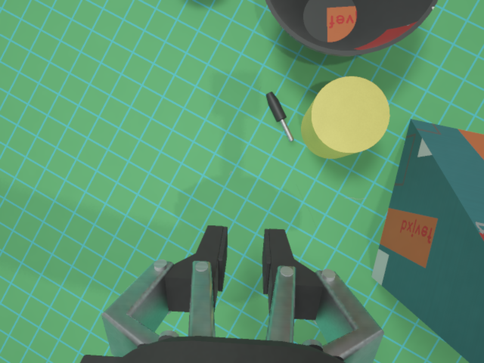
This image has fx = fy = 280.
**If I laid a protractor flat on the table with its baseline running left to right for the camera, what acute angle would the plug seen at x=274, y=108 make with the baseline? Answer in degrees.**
65 degrees.

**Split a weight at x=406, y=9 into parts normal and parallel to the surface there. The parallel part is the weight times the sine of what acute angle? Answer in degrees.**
61 degrees.

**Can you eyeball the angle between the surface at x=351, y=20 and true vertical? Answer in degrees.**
89 degrees.

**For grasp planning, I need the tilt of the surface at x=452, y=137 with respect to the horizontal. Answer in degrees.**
52 degrees.

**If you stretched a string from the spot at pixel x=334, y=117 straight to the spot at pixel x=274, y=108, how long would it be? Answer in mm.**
53 millimeters.

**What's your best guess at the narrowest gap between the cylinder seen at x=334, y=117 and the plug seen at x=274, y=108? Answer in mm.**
7 millimeters.

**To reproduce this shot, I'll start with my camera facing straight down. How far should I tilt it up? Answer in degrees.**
4 degrees.

